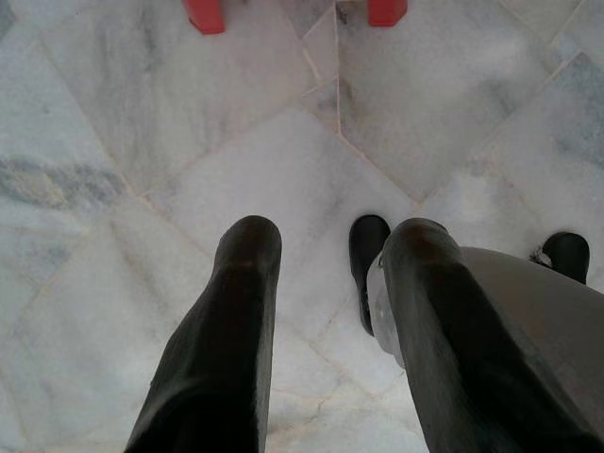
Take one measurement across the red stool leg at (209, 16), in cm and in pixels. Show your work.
True span ≈ 5.0 cm
Opposite edges: (189, 16), (222, 16)
Apparent span = 222 - 189 = 33 px
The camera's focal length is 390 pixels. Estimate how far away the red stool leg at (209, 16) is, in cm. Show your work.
Distance = focal length × true span / apparent span = 390 × 5.0 / 33 = 59.1 cm
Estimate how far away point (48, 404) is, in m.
0.700
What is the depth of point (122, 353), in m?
0.678
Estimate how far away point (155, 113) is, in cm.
63.8
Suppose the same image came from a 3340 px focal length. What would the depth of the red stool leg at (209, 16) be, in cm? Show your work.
Distance = focal length × true span / apparent span = 3340 × 5.0 / 33 = 506.1 cm
